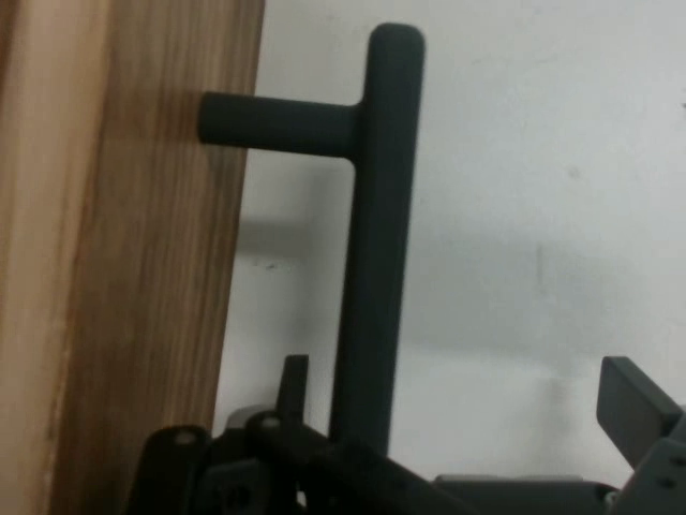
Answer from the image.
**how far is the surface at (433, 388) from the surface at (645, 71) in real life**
About 13.1 cm

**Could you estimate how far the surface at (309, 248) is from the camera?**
About 22.9 cm

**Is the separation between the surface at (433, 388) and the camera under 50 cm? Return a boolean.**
True

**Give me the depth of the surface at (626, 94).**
About 22.5 cm

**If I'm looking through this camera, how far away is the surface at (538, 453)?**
About 21.3 cm

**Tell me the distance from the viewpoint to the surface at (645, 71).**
About 22.5 cm

